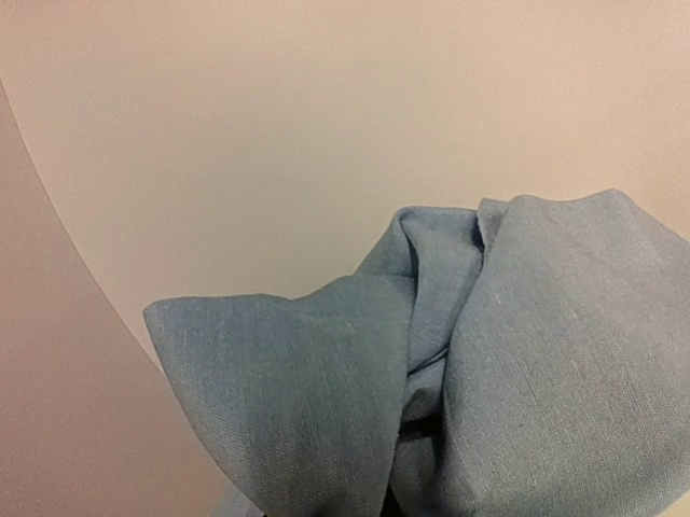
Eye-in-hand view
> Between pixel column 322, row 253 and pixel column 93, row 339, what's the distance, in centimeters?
~26.7 centimeters
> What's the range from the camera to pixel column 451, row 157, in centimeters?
~36.7 centimeters
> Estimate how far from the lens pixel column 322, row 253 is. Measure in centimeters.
~38.3 centimeters
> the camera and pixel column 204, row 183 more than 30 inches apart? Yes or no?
No
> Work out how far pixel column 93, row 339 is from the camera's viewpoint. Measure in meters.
~0.325 meters
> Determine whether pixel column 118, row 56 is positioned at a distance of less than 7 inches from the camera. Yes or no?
No
